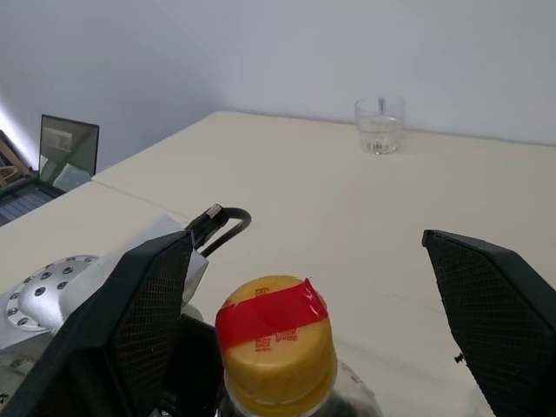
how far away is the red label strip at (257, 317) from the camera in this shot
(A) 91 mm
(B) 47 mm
A
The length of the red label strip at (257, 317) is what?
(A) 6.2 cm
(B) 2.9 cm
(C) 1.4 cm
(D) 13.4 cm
B
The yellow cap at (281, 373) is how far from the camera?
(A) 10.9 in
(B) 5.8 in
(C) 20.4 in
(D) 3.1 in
D
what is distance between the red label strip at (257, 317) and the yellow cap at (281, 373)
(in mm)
16 mm
